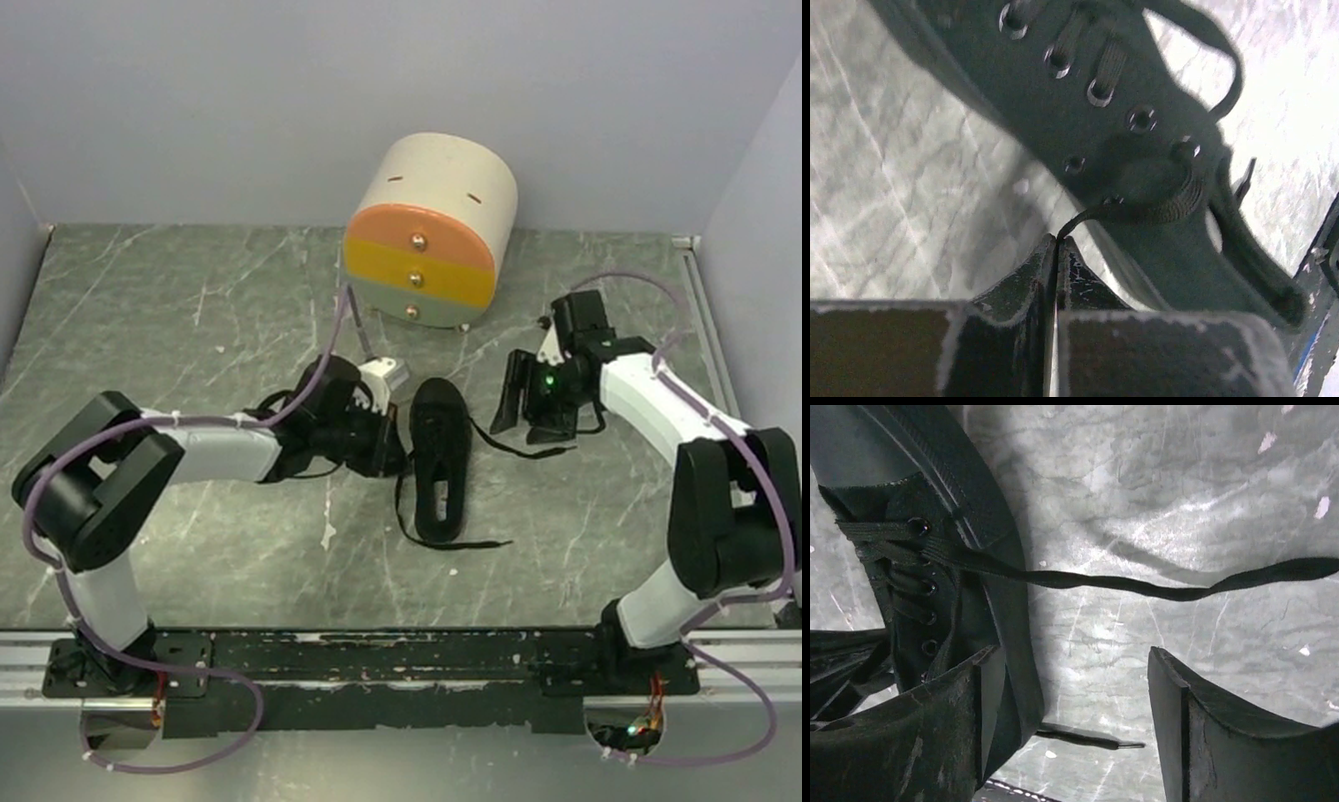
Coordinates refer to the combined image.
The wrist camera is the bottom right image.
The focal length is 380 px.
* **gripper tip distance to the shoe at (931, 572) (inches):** 3.4
